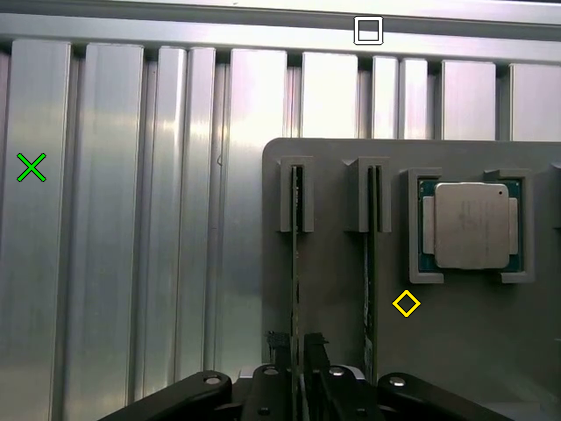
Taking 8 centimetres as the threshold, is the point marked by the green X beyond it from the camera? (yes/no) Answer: yes
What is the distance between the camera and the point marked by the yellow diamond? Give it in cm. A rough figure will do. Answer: about 18 centimetres
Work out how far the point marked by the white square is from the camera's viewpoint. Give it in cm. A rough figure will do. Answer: about 20 centimetres
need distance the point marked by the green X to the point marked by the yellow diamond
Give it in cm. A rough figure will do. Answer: about 21 centimetres
